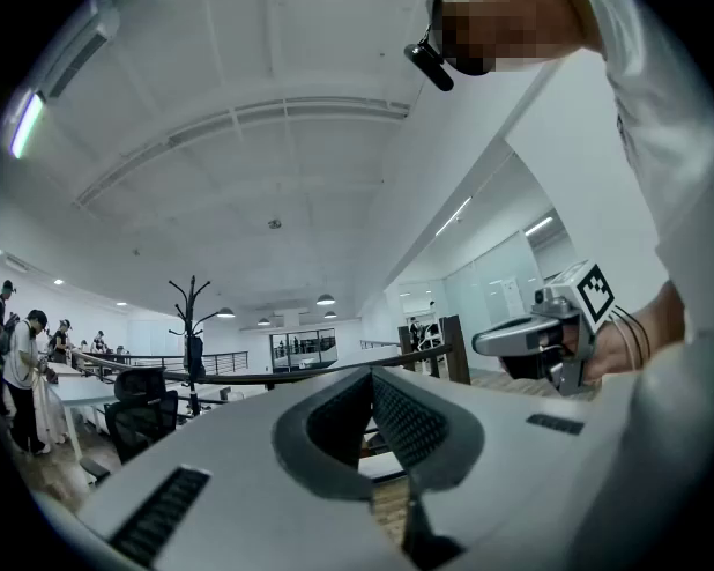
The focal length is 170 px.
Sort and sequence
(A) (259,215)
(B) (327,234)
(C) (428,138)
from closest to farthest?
(C) (428,138)
(A) (259,215)
(B) (327,234)

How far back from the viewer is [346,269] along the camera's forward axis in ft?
18.27

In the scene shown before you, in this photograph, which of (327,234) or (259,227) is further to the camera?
(327,234)

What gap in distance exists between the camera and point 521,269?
7.315 feet

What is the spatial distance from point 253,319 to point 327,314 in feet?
10.24

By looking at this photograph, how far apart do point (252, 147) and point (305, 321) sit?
6.48 m

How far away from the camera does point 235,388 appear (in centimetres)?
587.3

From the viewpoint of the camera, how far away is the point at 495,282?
2.84 m

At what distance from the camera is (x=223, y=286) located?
16.431ft

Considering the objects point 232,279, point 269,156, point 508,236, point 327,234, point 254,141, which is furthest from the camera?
point 232,279

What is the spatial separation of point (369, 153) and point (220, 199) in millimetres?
2588

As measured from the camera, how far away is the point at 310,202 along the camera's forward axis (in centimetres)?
298.0

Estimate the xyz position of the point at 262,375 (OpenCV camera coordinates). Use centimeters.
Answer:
(-76.1, 71.8, 123.3)

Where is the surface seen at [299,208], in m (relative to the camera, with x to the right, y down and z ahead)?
(-1.082, -1.442, 3.066)

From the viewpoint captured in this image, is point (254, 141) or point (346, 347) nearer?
point (254, 141)

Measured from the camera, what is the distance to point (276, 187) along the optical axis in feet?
8.28

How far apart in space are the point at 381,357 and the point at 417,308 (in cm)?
208.4

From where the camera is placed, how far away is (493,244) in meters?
2.76

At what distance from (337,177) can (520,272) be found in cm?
341.3

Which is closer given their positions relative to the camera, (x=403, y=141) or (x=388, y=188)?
(x=403, y=141)

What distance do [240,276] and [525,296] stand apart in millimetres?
7101

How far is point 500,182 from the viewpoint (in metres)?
2.07

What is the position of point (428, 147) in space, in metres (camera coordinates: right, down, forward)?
(0.701, -1.399, 1.410)
